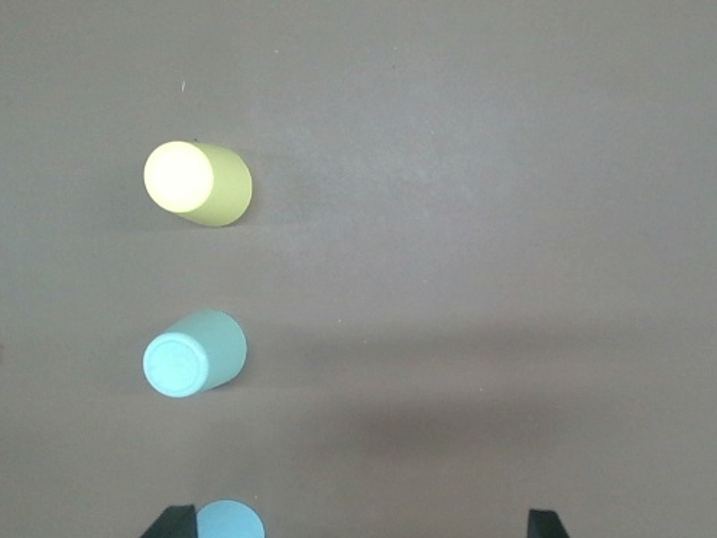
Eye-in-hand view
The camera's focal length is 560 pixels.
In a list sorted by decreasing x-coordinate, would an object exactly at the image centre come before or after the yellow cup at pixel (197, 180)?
before
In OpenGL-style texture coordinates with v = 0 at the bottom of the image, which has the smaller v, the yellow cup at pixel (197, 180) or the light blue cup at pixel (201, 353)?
the light blue cup
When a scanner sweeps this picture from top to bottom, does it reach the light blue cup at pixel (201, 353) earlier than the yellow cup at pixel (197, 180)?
no
